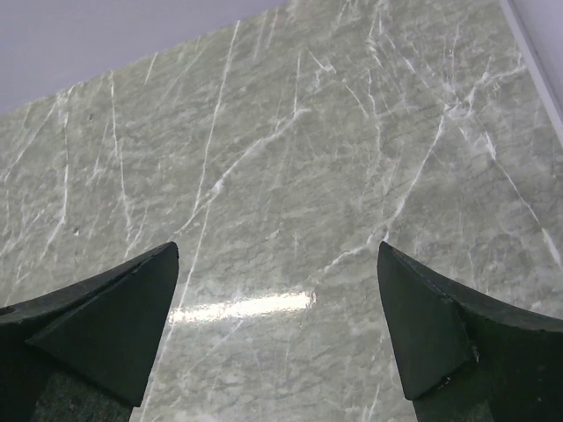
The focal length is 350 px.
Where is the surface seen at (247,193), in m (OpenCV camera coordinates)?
(-0.050, -0.019, 0.423)

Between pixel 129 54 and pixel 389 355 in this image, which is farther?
pixel 129 54

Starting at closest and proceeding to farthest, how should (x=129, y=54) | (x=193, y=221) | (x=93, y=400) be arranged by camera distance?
(x=93, y=400), (x=193, y=221), (x=129, y=54)

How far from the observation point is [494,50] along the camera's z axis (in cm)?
37.9

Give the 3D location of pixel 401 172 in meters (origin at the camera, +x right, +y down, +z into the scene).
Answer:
(0.121, -0.039, 0.370)

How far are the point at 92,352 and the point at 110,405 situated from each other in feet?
0.067

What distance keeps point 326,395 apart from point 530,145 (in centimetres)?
31.3

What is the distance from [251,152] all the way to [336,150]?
11.0 centimetres

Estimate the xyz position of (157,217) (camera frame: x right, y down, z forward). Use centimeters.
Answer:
(-17.3, 1.1, 45.7)

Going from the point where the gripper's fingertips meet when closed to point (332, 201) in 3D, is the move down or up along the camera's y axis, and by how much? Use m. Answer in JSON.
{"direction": "up", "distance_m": 0.027}

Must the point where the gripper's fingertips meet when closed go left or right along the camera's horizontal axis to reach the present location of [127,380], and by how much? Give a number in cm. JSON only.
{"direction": "left", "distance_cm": 4.3}

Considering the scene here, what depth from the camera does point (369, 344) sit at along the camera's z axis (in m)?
0.327

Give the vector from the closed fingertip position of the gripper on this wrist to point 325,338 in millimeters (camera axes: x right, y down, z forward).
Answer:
(43, 109, 193)

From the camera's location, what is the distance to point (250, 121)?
45.7cm

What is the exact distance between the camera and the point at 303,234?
0.384 m

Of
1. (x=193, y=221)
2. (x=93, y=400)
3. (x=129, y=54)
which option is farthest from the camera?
(x=129, y=54)

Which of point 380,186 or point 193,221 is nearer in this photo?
point 380,186

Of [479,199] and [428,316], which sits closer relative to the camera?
[428,316]

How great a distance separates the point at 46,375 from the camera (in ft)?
0.229

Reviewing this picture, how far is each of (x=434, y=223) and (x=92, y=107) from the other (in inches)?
21.99

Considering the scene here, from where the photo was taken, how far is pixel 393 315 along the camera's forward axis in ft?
0.412

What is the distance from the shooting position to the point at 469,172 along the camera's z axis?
1.139 feet

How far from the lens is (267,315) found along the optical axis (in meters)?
0.368

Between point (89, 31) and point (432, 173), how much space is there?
1.767 ft

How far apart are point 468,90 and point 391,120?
0.087 meters

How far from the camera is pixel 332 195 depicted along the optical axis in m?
0.387

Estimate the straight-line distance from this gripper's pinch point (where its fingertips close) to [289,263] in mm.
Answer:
233
